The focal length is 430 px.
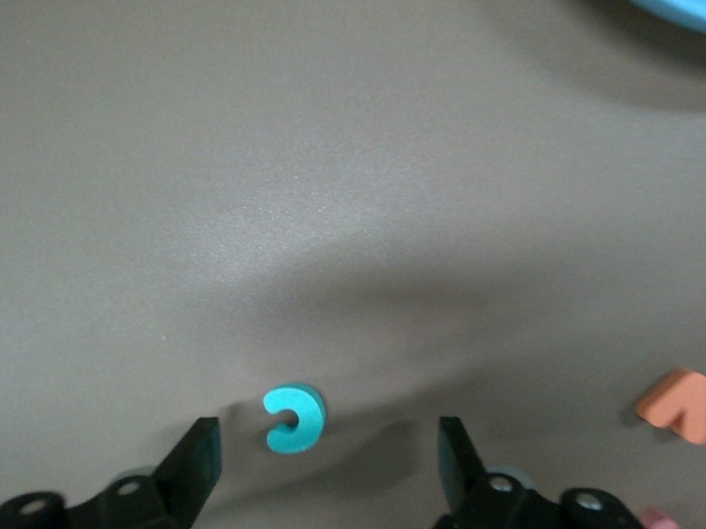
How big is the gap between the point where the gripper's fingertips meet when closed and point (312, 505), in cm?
3.0

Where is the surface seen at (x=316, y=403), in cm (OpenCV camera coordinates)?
(-1.5, 5.0, 15.7)

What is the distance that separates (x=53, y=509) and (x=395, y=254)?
122 millimetres

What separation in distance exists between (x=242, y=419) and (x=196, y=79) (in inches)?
5.18

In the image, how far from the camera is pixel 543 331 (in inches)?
6.33

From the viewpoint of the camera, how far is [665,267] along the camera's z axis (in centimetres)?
15.9

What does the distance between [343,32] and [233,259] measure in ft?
0.314

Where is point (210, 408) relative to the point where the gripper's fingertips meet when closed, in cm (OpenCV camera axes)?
(-4.6, -0.8, 0.0)

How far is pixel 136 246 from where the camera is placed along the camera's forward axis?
164 mm

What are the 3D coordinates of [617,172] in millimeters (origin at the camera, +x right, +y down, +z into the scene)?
(98, -36, 159)

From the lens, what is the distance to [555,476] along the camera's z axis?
0.530 ft

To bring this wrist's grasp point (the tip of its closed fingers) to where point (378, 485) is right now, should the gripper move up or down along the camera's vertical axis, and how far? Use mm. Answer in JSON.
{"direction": "down", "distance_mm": 21}

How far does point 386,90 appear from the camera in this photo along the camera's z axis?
0.527 feet

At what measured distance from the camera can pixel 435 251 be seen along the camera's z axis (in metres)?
0.161

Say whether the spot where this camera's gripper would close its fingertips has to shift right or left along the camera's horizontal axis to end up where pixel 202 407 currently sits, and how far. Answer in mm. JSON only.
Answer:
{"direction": "left", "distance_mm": 49}

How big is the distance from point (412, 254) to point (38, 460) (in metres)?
0.167

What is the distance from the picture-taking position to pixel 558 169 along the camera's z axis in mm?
159

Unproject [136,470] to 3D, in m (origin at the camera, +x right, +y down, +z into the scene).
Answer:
(-0.085, 0.078, 0.164)

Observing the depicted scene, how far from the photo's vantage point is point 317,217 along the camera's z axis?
0.162 m

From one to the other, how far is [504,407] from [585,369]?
0.110ft

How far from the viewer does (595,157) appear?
159 mm

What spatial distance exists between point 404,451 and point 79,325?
135 mm
